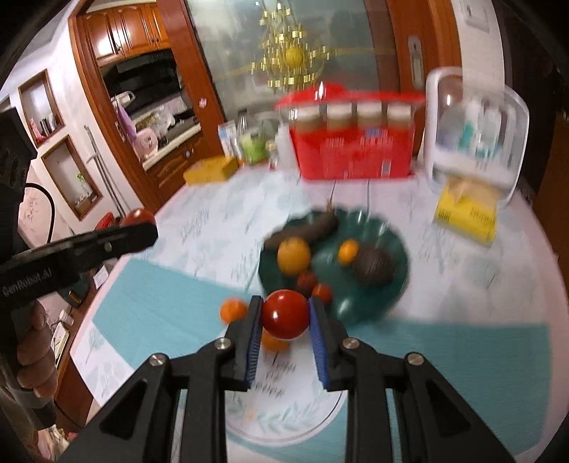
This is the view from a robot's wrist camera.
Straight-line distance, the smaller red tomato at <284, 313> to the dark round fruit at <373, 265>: 7.7 inches.
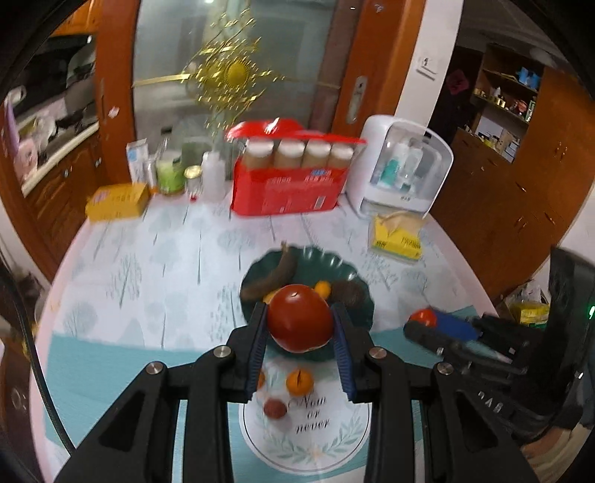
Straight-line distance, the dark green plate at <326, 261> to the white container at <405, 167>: 15.2 inches.
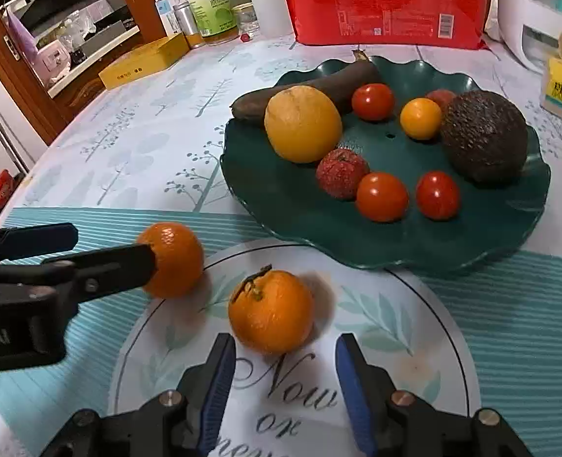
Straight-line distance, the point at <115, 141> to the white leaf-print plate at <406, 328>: 14.6 inches.
